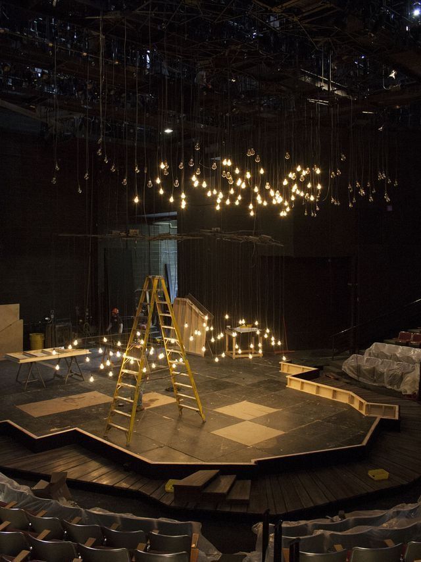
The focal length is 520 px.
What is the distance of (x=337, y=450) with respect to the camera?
313 inches

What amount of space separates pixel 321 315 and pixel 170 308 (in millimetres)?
8914

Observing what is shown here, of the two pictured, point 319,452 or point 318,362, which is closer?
point 319,452

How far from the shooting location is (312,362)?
14.5 meters

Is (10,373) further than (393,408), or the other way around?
(10,373)

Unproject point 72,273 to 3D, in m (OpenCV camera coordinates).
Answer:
(-4.89, -0.27, 18.44)

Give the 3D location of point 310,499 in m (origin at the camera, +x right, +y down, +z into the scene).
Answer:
(1.32, 2.89, 6.86)

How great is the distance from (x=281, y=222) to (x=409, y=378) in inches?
237

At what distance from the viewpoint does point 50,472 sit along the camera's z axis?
7.64 meters

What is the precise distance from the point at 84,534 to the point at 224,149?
11.3 meters

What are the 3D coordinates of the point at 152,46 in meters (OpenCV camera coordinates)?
(-1.10, -4.43, 9.81)

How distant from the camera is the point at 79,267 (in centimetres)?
1866

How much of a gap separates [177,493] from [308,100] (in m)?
9.73

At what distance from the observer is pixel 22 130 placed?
1678 centimetres

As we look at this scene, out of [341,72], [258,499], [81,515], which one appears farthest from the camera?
[341,72]

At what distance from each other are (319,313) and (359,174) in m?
4.50

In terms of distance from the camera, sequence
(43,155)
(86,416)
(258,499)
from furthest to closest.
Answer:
(43,155) → (86,416) → (258,499)

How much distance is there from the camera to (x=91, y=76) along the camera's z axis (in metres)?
11.3

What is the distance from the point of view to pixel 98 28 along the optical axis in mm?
9273

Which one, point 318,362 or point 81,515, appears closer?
point 81,515

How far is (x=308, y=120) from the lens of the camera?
15.1 m

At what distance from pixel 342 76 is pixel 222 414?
8478 millimetres

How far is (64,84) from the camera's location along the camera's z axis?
1324 centimetres
